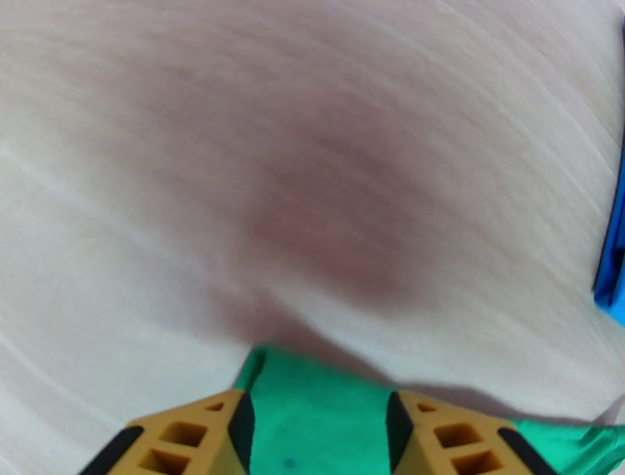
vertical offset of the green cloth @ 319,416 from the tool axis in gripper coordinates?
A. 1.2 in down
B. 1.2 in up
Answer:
A
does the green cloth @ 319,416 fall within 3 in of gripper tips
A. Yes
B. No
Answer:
A
